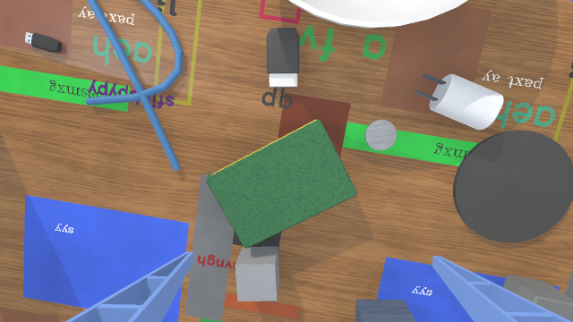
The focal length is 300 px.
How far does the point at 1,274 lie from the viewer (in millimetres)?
275

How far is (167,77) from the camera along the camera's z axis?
235mm

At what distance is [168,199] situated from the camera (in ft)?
0.841

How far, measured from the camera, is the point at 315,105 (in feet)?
0.781

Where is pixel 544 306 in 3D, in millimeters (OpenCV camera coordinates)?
(189, 106, 220)

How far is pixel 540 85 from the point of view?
0.746ft

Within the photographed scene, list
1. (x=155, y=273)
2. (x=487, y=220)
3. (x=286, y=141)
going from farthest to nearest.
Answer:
(x=487, y=220)
(x=286, y=141)
(x=155, y=273)

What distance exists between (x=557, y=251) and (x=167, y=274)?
29.9cm

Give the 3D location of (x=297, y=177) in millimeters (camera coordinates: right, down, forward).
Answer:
(8, 12, 220)

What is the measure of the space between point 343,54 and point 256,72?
2.71 inches

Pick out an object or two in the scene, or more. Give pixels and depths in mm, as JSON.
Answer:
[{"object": "coin", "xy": [380, 134], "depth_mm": 237}, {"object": "coaster", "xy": [514, 186], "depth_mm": 236}, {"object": "cube", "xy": [258, 274], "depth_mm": 229}, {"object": "sponge", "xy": [282, 184], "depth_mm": 222}, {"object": "plug", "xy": [283, 56], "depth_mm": 224}, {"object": "charger", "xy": [464, 101], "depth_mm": 209}]

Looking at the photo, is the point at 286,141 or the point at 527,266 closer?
the point at 286,141

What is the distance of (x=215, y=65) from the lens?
9.33 inches

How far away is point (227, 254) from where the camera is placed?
0.261 meters

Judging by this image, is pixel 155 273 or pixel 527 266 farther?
pixel 527 266

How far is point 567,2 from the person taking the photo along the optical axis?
0.715 feet

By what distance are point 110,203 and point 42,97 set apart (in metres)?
0.102

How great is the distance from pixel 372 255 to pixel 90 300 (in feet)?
0.843
